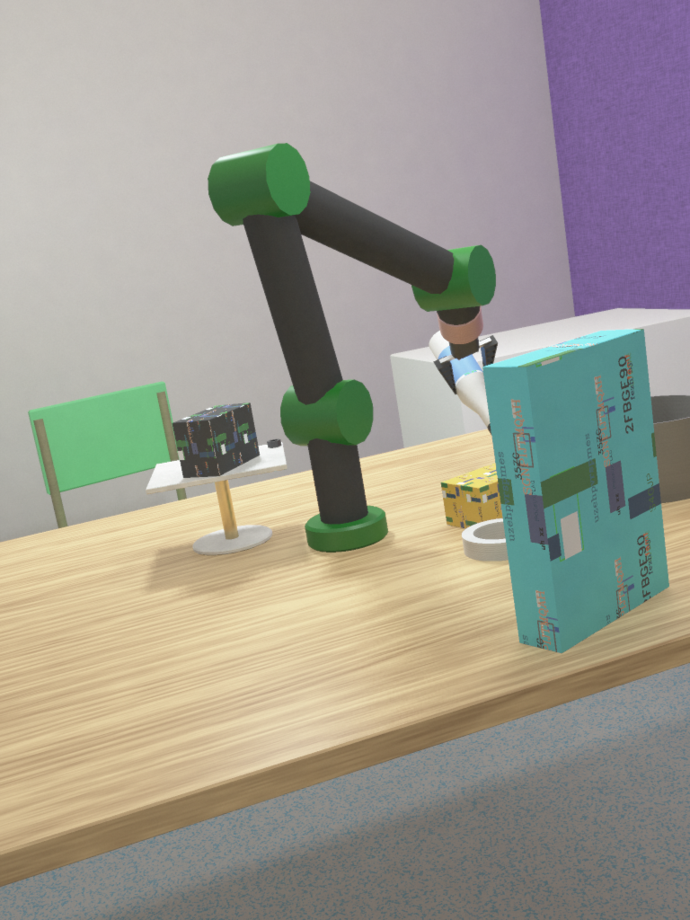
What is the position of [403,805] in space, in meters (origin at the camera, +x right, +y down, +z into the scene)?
(0.125, 0.736, 2.129)

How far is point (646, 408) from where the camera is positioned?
3.442 feet

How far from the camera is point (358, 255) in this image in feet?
4.63

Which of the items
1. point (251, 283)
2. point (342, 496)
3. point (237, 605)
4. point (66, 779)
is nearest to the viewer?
point (66, 779)

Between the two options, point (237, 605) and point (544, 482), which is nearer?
point (544, 482)

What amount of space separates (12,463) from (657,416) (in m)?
2.73

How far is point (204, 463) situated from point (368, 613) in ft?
1.31

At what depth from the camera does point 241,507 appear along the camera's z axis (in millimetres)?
1767

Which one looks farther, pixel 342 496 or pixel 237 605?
pixel 342 496

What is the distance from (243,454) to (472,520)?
35.6 cm

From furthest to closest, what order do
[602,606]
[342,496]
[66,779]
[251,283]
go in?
[251,283] → [342,496] → [602,606] → [66,779]

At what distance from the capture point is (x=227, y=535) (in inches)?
60.79

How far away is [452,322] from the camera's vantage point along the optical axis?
158.4cm

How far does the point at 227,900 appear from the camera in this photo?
75.22 inches

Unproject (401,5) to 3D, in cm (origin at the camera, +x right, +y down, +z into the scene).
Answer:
(23.7, -191.7, 421.8)

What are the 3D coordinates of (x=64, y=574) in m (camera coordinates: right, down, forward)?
(-0.431, 0.176, 1.534)

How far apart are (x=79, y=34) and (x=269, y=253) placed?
277.1 centimetres

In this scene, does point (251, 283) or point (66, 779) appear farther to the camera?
point (251, 283)

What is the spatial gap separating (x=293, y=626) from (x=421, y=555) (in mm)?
249

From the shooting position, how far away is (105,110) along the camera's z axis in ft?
12.11

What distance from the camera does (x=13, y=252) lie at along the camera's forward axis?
3.60 m

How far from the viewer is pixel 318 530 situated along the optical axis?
142.2 centimetres

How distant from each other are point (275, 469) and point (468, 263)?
1.372 feet
